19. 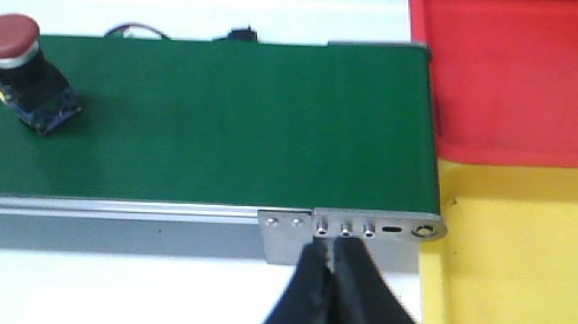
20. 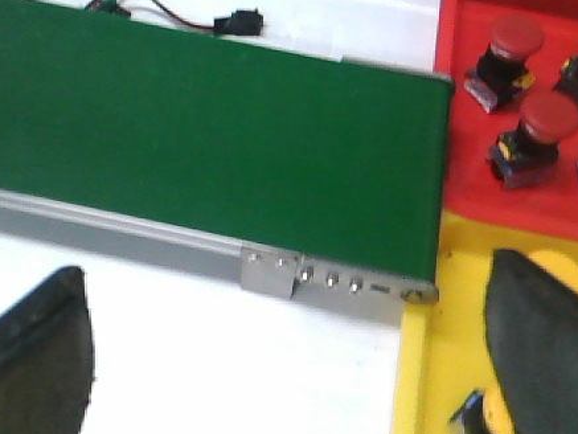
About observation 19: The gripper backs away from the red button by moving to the right.
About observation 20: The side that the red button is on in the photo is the right.
